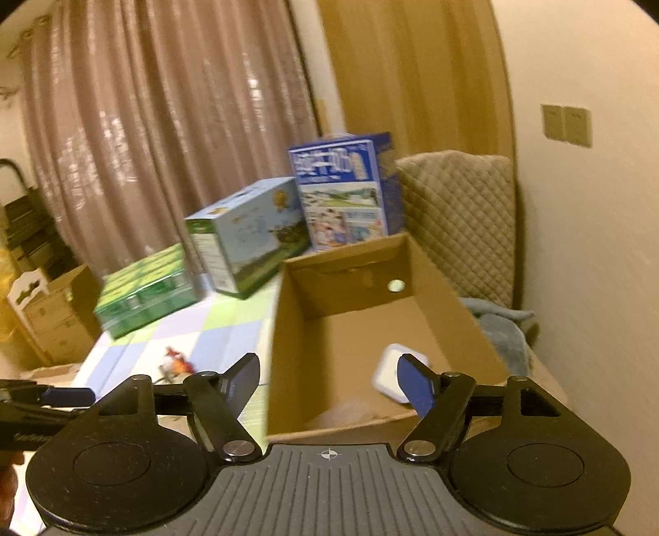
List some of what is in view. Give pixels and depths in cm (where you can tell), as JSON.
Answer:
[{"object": "clear plastic cup", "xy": [346, 412]}, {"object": "grey blanket", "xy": [503, 330], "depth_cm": 71.1}, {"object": "open cardboard box", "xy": [288, 330]}, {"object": "white square night light", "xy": [391, 375]}]

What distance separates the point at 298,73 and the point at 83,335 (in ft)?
5.190

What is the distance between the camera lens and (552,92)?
0.489 m

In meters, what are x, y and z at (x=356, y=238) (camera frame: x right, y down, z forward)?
(0.064, -0.107, 0.706)

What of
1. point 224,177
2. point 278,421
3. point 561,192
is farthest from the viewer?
point 224,177

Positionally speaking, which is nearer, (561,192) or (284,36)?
(561,192)

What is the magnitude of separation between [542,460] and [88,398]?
1.087 ft

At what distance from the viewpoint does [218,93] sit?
49.63 inches

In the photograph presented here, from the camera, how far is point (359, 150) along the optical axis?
0.576 metres

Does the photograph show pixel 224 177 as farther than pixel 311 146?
Yes

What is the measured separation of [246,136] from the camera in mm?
1404

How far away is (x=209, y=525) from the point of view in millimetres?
35

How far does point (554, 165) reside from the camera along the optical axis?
0.592 m

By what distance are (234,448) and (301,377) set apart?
0.380 meters

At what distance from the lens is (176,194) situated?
4.662 ft

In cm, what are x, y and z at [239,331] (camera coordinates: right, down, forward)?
(-17.8, 9.2, 59.0)

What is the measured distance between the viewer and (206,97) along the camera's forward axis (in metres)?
1.280

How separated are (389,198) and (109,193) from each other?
5.462 ft
